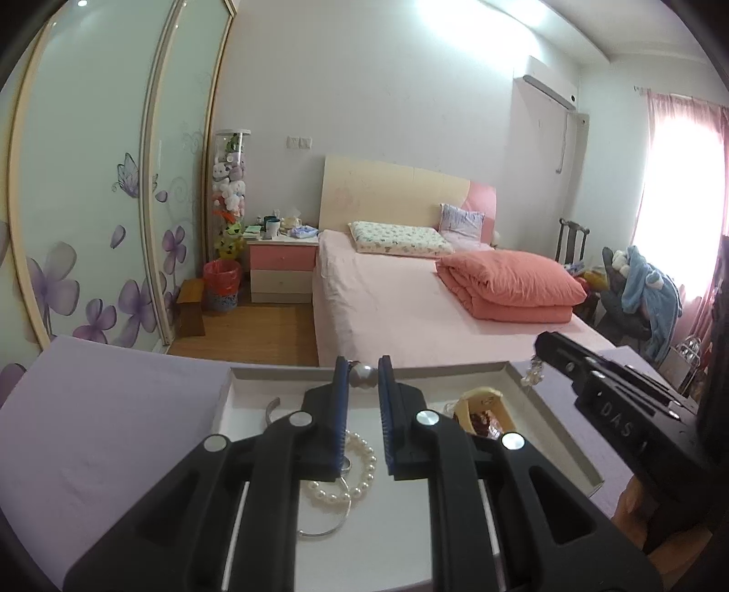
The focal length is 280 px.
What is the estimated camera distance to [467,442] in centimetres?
6.5

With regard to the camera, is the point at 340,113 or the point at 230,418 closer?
the point at 230,418

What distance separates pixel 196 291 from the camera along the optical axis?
1456mm

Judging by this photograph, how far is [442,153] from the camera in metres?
2.002

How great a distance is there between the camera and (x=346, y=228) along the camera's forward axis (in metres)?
2.046

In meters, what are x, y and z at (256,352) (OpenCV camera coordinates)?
(-0.576, 0.300, 1.415)

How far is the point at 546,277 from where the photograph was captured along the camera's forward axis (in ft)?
3.740

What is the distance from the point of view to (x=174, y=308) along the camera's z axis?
4.566 feet

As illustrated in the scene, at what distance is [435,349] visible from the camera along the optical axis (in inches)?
36.54

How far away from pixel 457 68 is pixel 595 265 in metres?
2.250

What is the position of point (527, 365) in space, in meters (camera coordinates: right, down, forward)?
(0.255, 0.107, 0.371)

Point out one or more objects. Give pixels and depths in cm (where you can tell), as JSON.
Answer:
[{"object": "white tray", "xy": [565, 437], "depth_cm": 20.5}, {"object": "pearl bracelet", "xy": [351, 478]}, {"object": "silver bead", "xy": [363, 376], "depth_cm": 12.3}]

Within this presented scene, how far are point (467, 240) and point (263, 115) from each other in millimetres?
1831

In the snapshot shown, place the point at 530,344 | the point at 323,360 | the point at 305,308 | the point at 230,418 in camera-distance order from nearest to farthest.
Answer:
the point at 230,418, the point at 530,344, the point at 323,360, the point at 305,308

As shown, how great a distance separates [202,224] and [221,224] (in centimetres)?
18.2

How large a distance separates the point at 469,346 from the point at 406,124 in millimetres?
1757

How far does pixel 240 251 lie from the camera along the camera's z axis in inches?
71.12

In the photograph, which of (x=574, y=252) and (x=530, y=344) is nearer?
(x=530, y=344)
